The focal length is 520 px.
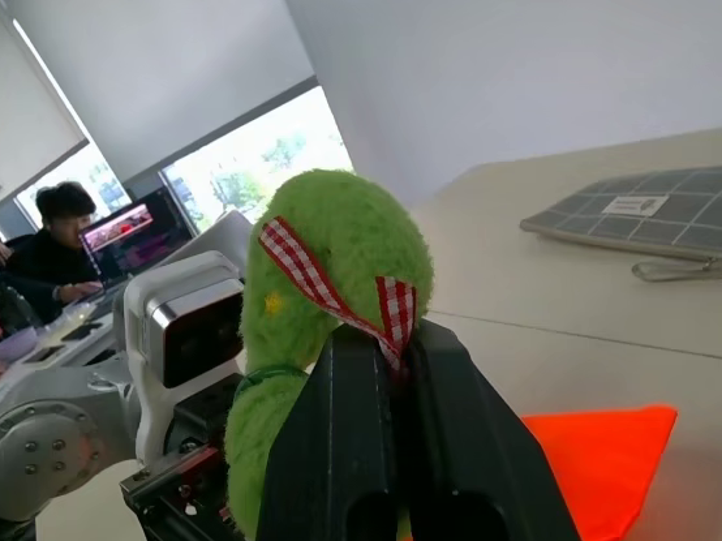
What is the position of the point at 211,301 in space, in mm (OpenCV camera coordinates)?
(-59, 12, 201)

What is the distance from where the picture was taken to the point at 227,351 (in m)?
0.219

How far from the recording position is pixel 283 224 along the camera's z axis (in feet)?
0.326

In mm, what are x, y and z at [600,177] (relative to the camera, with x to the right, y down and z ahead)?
(273, -105, 600)

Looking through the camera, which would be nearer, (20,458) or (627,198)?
(20,458)

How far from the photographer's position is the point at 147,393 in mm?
216

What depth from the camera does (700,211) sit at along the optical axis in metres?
0.411

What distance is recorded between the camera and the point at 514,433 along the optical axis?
6.7 cm

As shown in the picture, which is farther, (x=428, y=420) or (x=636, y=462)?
(x=636, y=462)

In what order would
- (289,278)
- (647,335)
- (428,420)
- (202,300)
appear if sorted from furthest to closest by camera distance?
(647,335) → (202,300) → (289,278) → (428,420)

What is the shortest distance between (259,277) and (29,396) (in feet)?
0.679

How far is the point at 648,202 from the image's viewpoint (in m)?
0.455

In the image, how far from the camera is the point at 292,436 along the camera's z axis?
0.068 meters

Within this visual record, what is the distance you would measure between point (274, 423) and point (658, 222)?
424 millimetres

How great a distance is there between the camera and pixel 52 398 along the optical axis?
0.799ft

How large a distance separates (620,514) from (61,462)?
25.2 centimetres

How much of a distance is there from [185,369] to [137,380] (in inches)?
1.00

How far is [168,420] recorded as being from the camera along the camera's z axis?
222 millimetres

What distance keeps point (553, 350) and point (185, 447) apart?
261 mm

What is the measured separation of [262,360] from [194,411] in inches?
4.90

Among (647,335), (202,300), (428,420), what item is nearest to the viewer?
(428,420)

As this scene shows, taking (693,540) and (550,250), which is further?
(550,250)

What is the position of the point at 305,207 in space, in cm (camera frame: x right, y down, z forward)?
(-1.1, -1.2, 9.9)
